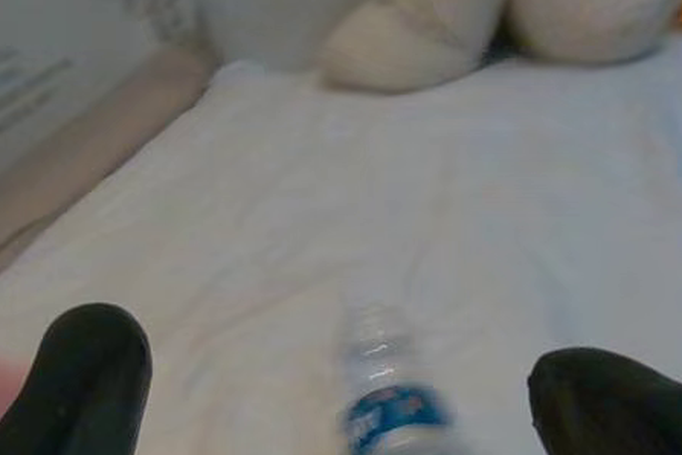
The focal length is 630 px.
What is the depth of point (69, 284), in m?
0.580
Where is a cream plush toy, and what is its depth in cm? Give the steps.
Position in the image: (577, 5)
Endpoints: (347, 19), (670, 19)
Span in pixels = 670 − 347 = 323 px
Actual span ≈ 43.0 cm
Distance = focal length × actual span ÷ span in pixels = 630 × 43.0 ÷ 323 = 83.9 cm
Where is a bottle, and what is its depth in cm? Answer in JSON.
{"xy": [403, 440], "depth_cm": 29.7}
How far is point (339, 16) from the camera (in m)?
1.043
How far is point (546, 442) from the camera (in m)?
0.103
